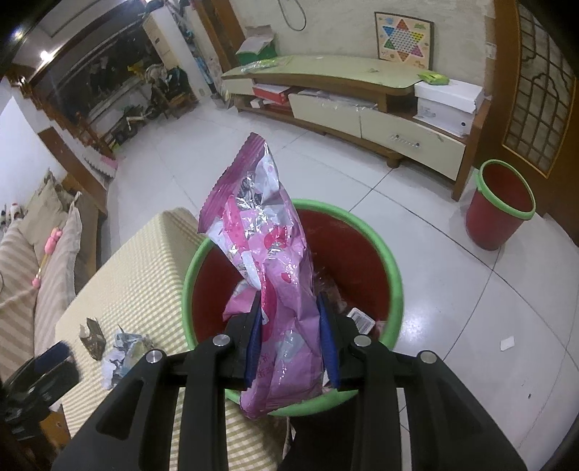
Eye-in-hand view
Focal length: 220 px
Say the depth of the surface at (155, 209). [millimetres] Approx. 1263 mm.
I'd like to know the distance between the surface at (155, 209) and the pink foil snack bag near (267, 253). [millimetres] Approx. 1457 mm.
What's the 3D distance the surface at (236, 356) to the surface at (380, 141)? [millimetres] Approx. 1021 mm.
Give me the depth of the pink foil snack bag near (267, 253). [millimetres] Approx. 114 mm.
distance camera the surface at (212, 315)
[millimetres] Approx. 277 mm.
Quick one: depth of the surface at (236, 356)? [millimetres] Approx. 74 mm.
